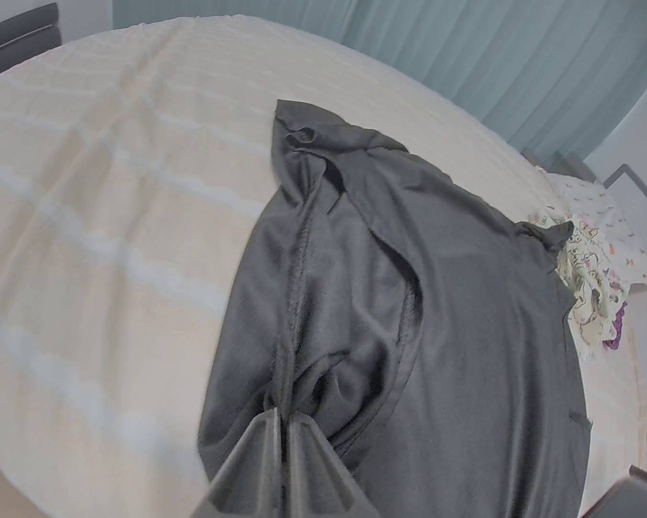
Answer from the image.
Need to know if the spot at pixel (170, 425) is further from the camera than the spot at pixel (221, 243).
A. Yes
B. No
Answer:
B
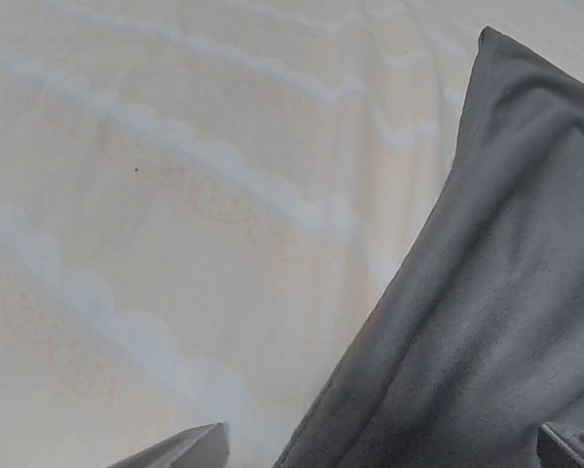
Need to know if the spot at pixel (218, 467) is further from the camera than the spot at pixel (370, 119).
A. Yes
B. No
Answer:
B
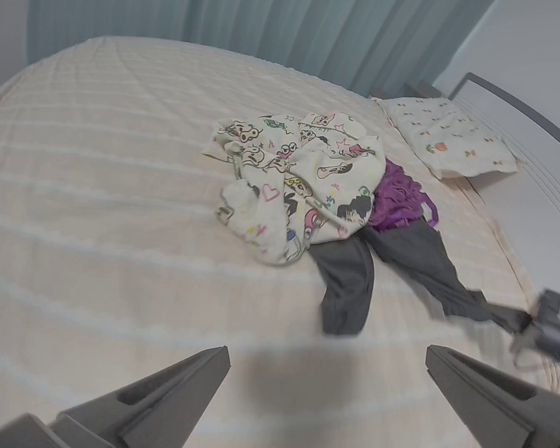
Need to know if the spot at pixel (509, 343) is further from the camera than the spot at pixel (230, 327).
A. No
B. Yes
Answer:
B
